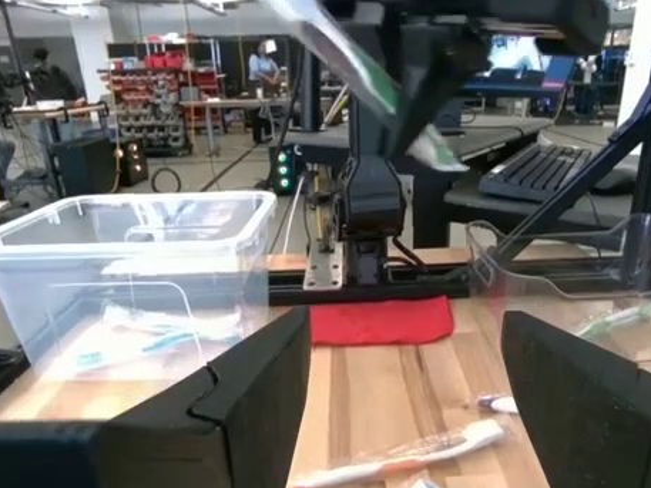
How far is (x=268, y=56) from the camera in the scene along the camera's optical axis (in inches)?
192.37

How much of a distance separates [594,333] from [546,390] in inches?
18.65

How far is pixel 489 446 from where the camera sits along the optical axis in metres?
0.352

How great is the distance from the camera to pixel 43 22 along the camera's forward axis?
4.651m

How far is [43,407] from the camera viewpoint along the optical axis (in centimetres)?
44.1

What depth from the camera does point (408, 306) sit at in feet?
1.859

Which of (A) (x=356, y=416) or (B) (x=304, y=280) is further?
(B) (x=304, y=280)

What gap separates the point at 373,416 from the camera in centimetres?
39.6

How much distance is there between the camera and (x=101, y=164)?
4114 millimetres

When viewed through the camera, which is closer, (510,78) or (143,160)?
(510,78)

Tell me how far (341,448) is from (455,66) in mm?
291

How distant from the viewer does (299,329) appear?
0.312 ft

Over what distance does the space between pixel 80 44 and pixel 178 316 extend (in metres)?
5.364

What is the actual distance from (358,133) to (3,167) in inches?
168.16

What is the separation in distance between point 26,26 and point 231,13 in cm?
189.8

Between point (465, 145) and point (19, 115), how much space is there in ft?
13.216

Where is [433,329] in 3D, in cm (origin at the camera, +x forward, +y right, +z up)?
(51.4, 12.4, -9.7)

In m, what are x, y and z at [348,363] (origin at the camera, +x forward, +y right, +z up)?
(0.471, 0.024, -0.122)

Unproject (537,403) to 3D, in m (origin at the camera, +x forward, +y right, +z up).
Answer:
(0.085, 0.041, -0.031)

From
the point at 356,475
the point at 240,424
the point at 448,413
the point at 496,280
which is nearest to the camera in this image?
the point at 240,424

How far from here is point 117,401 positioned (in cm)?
44.0

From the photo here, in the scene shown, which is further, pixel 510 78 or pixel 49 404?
pixel 510 78

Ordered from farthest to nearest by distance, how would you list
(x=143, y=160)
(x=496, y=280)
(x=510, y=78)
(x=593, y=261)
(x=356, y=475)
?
(x=143, y=160)
(x=510, y=78)
(x=593, y=261)
(x=496, y=280)
(x=356, y=475)
